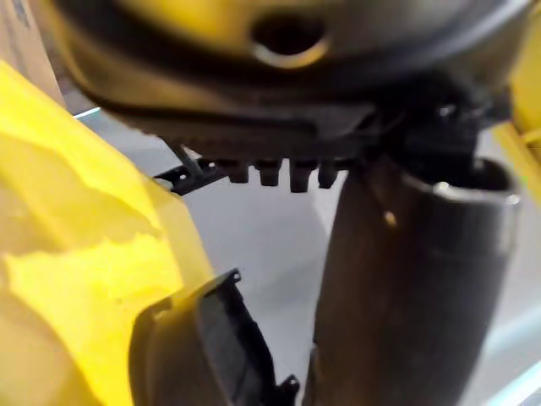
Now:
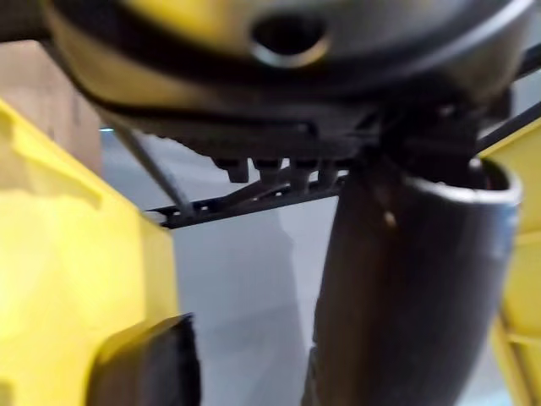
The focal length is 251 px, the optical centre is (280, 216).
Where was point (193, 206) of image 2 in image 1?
[199, 163]
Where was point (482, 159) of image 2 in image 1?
on the gripper
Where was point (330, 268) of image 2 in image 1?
on the gripper
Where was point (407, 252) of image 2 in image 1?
on the gripper
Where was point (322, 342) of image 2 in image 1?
on the gripper
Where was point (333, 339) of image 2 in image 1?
on the gripper
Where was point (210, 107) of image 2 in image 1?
on the gripper
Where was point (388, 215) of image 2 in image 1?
on the gripper
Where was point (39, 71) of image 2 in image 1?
out of view
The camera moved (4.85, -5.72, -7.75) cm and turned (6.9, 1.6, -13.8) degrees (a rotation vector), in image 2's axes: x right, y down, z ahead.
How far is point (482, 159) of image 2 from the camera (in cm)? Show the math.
Same point in image 1: it moves with the camera, so can't triangulate
Estimated depth ≈ 4.8 cm
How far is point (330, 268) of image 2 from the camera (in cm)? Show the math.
Same point in image 1: it moves with the camera, so can't triangulate
Estimated depth ≈ 6.8 cm
